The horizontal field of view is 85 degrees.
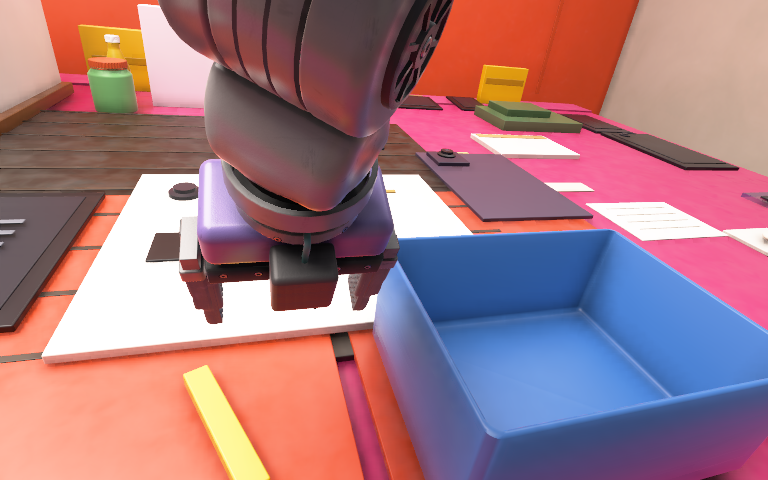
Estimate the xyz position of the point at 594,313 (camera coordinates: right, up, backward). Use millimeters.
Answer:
(257, -90, -512)

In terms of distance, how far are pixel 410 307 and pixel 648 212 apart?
79.3 centimetres

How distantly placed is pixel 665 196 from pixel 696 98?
112.4 cm

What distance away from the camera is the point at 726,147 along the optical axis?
66.06 inches

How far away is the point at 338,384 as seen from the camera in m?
0.40

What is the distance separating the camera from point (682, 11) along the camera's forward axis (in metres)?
1.82

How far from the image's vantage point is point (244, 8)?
105mm

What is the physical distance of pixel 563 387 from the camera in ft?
1.37

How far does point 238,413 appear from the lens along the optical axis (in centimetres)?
35.8

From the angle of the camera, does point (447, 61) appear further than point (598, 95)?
No

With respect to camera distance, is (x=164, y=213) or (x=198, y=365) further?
(x=164, y=213)

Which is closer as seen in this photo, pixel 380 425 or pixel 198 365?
pixel 380 425

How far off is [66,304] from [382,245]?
414 mm

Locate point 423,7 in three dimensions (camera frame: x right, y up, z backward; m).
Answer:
(0.010, 0.059, -0.106)

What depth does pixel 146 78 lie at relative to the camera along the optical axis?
1.34 meters

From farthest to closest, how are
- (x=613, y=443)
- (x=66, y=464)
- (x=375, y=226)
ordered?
(x=66, y=464) > (x=613, y=443) > (x=375, y=226)

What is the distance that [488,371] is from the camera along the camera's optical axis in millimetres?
425

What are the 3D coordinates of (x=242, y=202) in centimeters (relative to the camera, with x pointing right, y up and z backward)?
(-5.9, 1.6, -17.4)

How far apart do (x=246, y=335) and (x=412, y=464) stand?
20.2cm

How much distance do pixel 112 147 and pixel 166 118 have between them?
0.25 meters

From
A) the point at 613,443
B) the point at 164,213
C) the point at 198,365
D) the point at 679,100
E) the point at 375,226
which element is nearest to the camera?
the point at 375,226

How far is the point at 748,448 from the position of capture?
33.9 centimetres

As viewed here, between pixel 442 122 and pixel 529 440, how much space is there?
131.1 cm
